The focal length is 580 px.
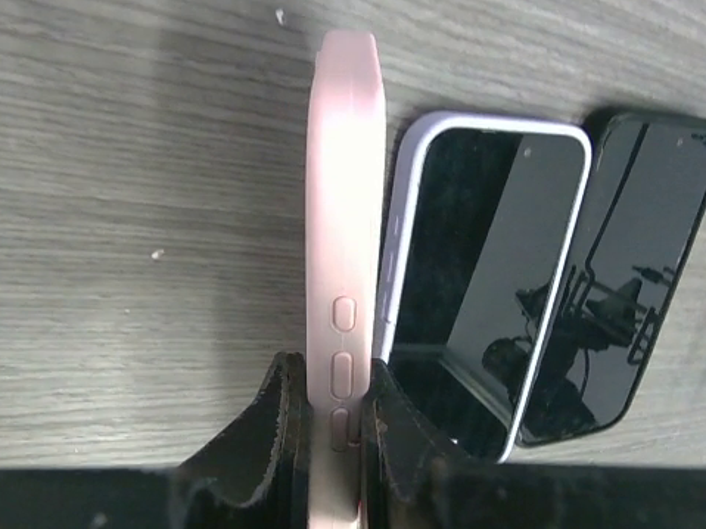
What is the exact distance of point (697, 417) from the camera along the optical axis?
1.141 ft

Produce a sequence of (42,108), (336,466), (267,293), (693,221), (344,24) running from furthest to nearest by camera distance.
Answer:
(693,221)
(267,293)
(344,24)
(42,108)
(336,466)

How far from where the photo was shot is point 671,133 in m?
0.224

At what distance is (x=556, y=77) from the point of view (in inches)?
7.95

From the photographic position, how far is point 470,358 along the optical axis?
0.220 m

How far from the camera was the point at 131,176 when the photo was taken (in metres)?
0.152

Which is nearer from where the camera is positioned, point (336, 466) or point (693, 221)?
point (336, 466)

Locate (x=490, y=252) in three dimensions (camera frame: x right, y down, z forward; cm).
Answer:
(4.8, -0.4, 20.4)

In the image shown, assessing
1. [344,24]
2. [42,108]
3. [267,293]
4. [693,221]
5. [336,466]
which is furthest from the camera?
[693,221]

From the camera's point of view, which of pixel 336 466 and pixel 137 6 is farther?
pixel 137 6

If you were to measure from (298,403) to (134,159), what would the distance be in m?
0.085

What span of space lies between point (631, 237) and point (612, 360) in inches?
2.41

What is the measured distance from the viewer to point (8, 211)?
14.2cm

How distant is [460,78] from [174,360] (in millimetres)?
125

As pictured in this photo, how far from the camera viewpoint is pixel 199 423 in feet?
0.622

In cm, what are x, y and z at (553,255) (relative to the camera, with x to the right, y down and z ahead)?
(7.5, -0.3, 21.9)

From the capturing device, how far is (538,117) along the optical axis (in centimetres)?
20.5

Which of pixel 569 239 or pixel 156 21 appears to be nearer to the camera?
pixel 156 21

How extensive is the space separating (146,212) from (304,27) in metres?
0.066

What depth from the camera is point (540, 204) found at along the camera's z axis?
0.675ft

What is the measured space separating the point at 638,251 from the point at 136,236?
0.197 metres

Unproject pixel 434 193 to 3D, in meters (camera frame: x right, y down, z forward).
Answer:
(0.025, -0.022, 0.184)

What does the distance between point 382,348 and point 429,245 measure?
0.127 feet
